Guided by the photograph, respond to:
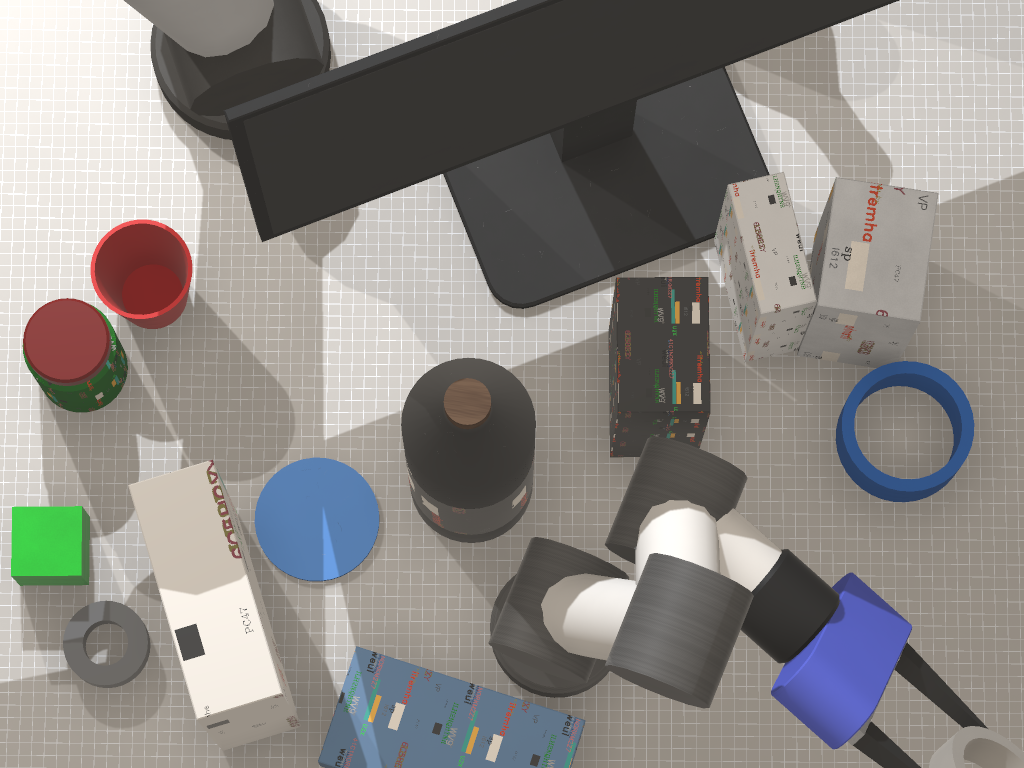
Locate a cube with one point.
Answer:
(50, 545)

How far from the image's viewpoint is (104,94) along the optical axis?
2.644 meters

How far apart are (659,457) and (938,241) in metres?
0.349

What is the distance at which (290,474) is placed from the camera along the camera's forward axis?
2587 mm

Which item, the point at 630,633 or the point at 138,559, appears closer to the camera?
the point at 630,633

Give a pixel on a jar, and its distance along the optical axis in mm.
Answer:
(75, 355), 2499 mm

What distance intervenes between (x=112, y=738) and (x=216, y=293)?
0.329 m

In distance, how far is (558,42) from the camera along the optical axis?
7.462ft

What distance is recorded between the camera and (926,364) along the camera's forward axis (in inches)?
100.74

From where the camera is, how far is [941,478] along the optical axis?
2543 millimetres

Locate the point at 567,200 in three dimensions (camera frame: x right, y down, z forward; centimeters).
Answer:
(4.0, -13.3, 262.0)

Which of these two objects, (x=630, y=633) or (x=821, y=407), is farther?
(x=821, y=407)

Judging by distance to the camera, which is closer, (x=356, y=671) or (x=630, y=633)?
(x=630, y=633)

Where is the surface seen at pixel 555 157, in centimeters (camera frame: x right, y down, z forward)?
(3.2, -16.4, 262.6)

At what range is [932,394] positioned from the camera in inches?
102.21

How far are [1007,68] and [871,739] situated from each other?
558mm

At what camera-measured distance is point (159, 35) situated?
8.585ft

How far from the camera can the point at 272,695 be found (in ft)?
7.678

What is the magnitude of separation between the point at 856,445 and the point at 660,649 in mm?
332
